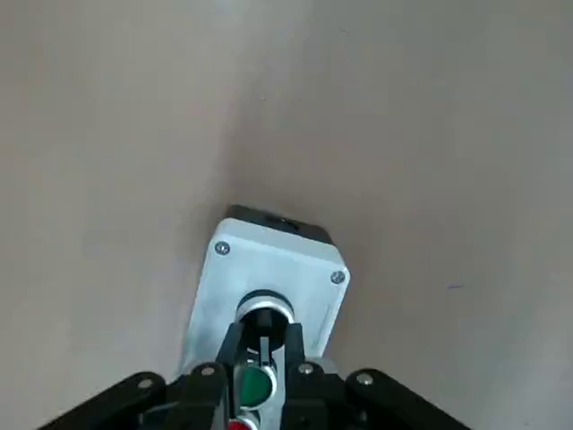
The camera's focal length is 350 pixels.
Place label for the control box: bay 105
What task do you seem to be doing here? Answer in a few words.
Operating a push-button control box
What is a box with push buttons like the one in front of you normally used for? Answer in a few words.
Switching equipment on and off
Would you say the spot at pixel x=263, y=311 lies more than 300 mm from where the camera is?
no
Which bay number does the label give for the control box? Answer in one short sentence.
The label gives bay 105 for the control box.
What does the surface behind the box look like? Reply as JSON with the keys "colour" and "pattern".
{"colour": "beige-grey", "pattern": "plain"}
Next, the distance between the spot at pixel x=263, y=311 and point x=217, y=264. (Unit: millimeters) Use a full sentence.
Between the spot at pixel x=263, y=311 and point x=217, y=264, the distance is 30 mm.
